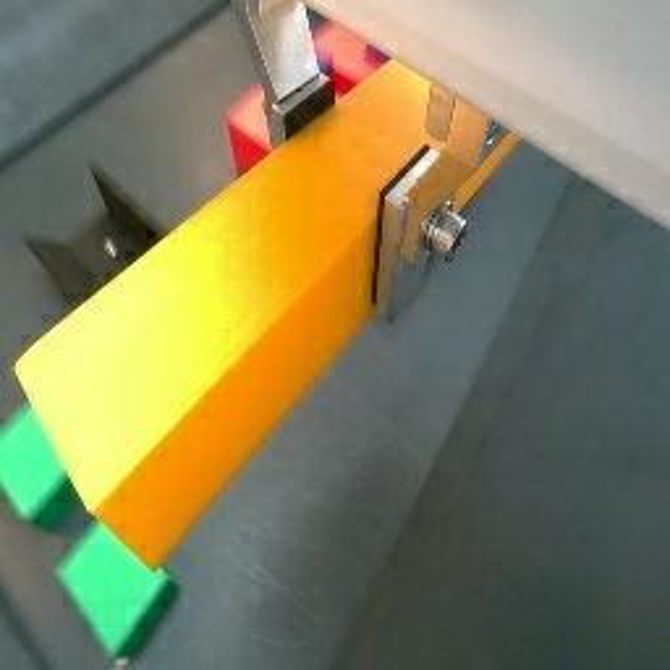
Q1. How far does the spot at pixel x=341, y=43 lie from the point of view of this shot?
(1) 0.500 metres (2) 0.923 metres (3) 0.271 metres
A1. 1

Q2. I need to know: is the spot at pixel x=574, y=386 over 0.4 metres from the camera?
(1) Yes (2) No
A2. 2

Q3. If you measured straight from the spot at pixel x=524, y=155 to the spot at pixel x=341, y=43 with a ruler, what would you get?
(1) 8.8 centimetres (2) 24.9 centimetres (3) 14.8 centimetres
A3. 2

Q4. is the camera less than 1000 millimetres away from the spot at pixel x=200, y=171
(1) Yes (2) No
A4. 1

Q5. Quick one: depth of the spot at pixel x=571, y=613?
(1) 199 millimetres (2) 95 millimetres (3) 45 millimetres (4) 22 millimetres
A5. 1

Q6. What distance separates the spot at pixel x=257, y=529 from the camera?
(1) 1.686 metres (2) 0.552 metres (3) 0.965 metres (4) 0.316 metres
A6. 4

